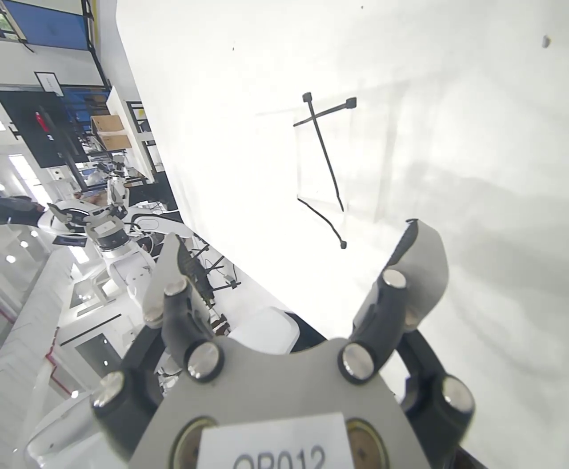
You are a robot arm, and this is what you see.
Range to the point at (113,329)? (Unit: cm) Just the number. 446.1
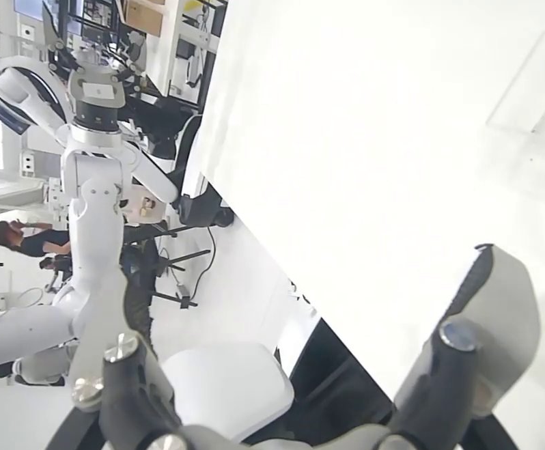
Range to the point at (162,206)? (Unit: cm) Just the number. 291.9
